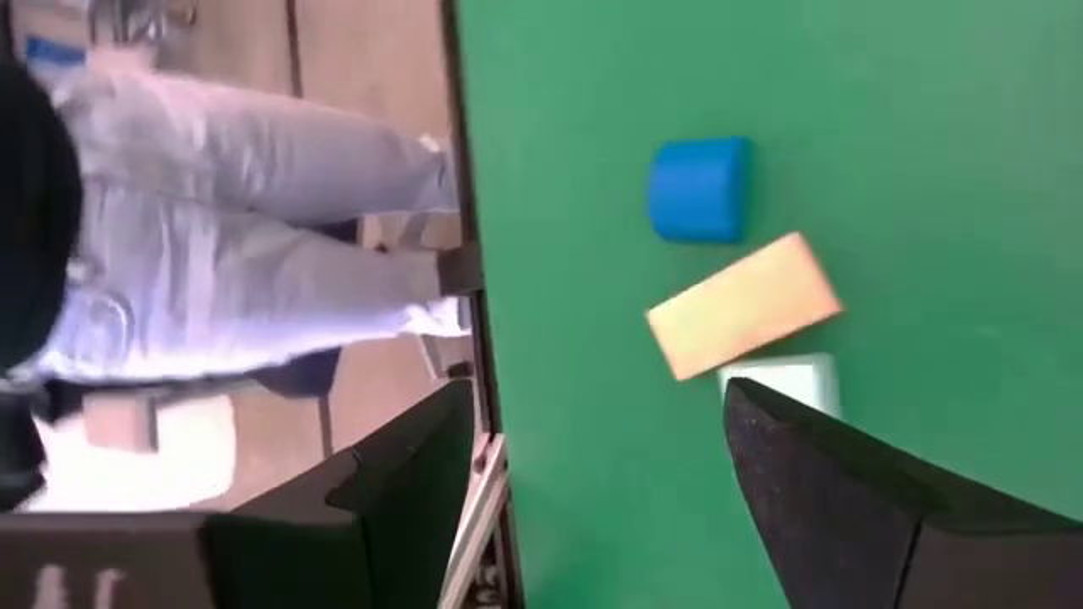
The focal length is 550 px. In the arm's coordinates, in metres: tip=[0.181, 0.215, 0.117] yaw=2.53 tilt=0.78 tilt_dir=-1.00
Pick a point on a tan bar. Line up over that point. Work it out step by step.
Tan bar: at (743, 305)
Spot straight below the gripper: (789, 340)
Error right in the image ≈ -0.015 m
Error up in the image ≈ 0.011 m
Image right, in the arm's axes = (cos(yaw), sin(yaw)) = (cos(2.53), sin(2.53)) = (-0.819, 0.574)
Image up, in the arm's axes = (-sin(yaw), cos(yaw)) = (-0.574, -0.819)
Move = error right × image right + error up × image up = -0.015 × (-0.819, 0.574) + 0.011 × (-0.574, -0.819) = (0.006, -0.018) m
New position = tip + move = (0.181, 0.215) + (0.006, -0.018) = (0.187, 0.197) m
Distance to move = √(0.006² + (-0.018)²) = 0.019 m
Lined up before the move (within 0.02 m)? 0.019 < 0.02, so yes
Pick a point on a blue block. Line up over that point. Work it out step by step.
Blue block: at (701, 186)
Spot straight below the gripper: (789, 340)
Error right in the image ≈ -0.029 m
Error up in the image ≈ 0.054 m
Image right, in the arm's axes = (cos(yaw), sin(yaw)) = (cos(2.53), sin(2.53)) = (-0.819, 0.574)
Image up, in the arm's axes = (-sin(yaw), cos(yaw)) = (-0.574, -0.819)
Move = error right × image right + error up × image up = -0.029 × (-0.819, 0.574) + 0.054 × (-0.574, -0.819) = (-0.007, -0.061) m
New position = tip + move = (0.181, 0.215) + (-0.007, -0.061) = (0.174, 0.154) m
Distance to move = √((-0.007)² + (-0.061)²) = 0.061 m
Lined up before the move (within 0.02 m)? 0.061 ≥ 0.02, so no
